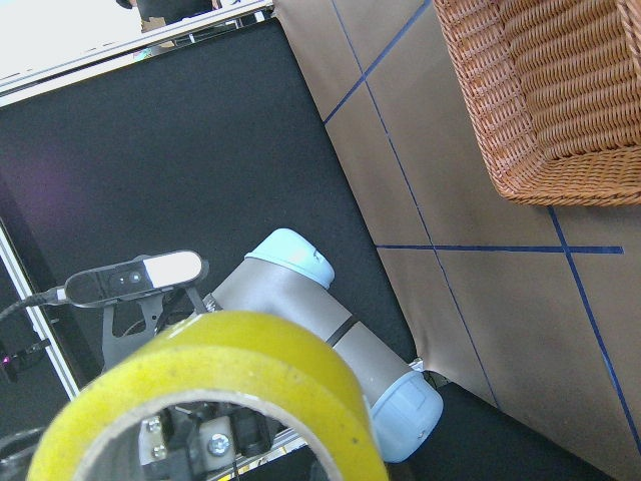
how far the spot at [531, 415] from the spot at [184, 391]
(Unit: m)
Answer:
0.979
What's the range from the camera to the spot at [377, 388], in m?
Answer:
0.415
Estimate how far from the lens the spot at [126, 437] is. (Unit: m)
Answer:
0.130
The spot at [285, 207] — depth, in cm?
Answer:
138.7
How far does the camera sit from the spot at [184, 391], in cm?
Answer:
11.2
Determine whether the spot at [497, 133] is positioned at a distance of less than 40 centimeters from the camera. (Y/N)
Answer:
N
